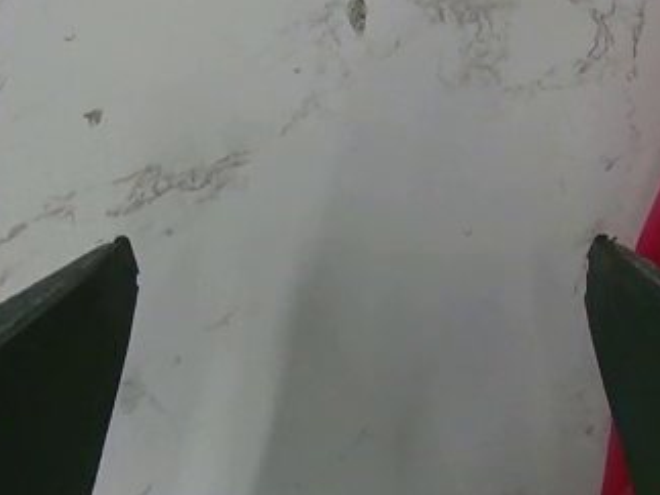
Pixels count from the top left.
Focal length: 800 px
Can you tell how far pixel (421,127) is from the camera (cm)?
approximately 21.7 cm
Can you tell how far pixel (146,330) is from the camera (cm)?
approximately 20.8 cm
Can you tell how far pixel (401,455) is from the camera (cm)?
approximately 19.5 cm
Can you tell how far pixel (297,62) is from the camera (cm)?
approximately 22.5 cm
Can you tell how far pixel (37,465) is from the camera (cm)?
approximately 11.2 cm
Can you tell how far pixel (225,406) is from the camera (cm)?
approximately 20.1 cm
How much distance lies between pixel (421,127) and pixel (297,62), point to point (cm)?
approximately 4.1 cm
